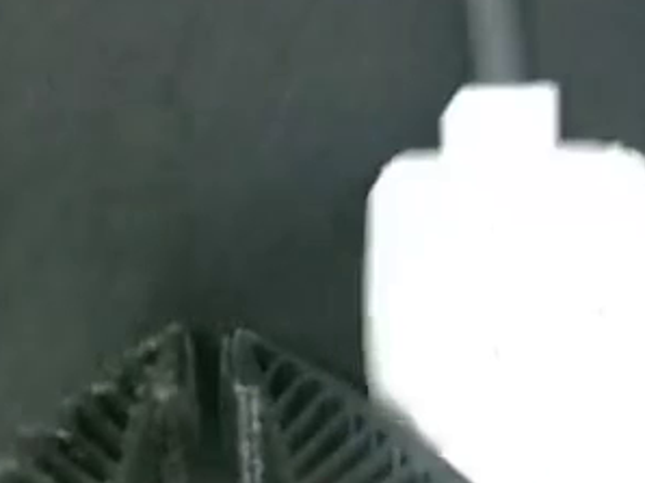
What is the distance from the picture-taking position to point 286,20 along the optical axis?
113mm

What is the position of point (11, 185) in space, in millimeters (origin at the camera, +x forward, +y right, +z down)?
(112, -36, -6)

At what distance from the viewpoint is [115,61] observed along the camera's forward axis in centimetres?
11.1

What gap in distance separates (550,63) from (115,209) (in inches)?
2.16

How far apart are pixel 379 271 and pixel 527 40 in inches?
1.31

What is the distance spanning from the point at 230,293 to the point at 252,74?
2.6 cm

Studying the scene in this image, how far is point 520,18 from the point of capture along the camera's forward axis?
0.384 ft

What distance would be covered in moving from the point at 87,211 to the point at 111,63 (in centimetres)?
1.7

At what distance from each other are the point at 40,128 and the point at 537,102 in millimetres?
57

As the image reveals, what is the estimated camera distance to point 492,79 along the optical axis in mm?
118

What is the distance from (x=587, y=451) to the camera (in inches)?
4.17

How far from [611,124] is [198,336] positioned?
57mm

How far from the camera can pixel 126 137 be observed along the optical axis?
11.3 centimetres

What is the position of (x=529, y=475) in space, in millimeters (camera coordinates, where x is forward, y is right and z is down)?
(105, 22, 25)

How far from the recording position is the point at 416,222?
0.354ft

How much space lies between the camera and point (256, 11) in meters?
0.112

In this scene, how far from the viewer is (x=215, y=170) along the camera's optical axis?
0.115 m

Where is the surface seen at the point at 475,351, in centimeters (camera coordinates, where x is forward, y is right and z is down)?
(10.6, 1.6, 1.2)
